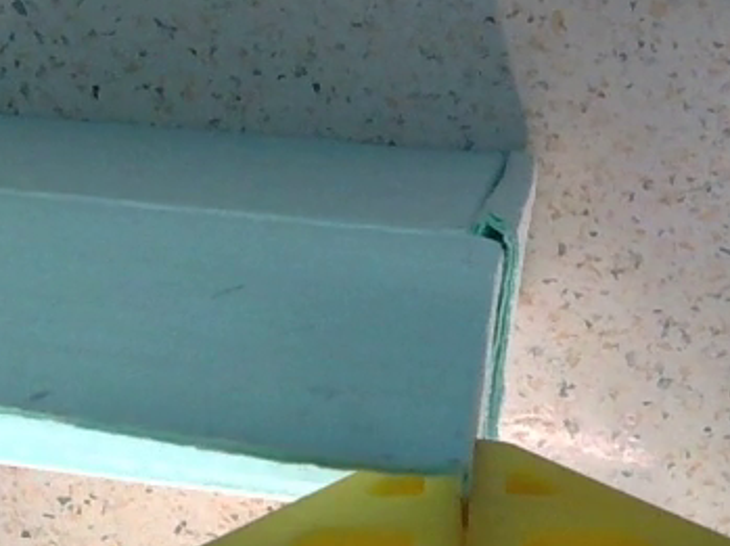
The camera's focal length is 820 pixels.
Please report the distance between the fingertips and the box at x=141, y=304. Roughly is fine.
roughly 47 mm
